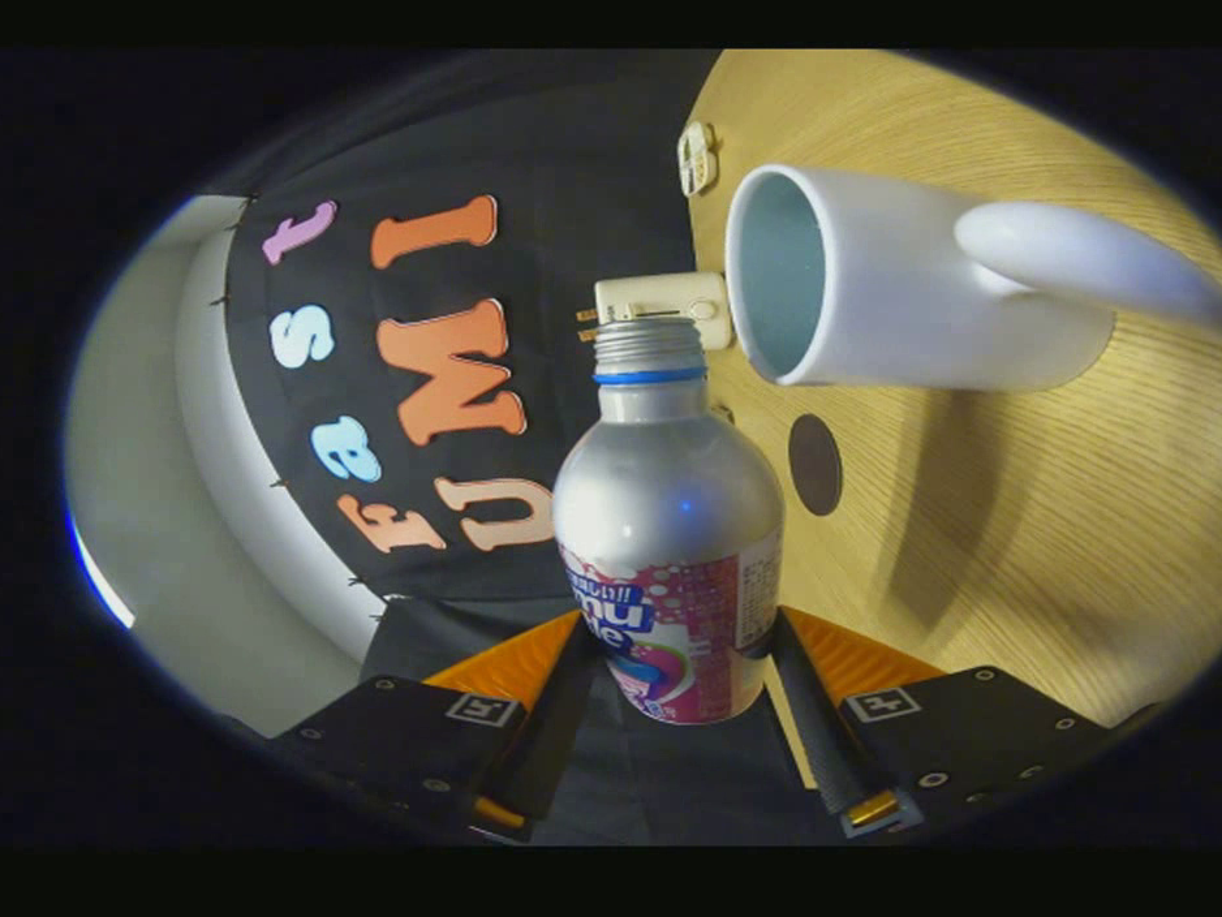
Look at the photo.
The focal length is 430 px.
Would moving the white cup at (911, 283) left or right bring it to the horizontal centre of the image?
left
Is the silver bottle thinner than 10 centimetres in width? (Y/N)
Y.
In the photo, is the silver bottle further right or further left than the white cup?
left
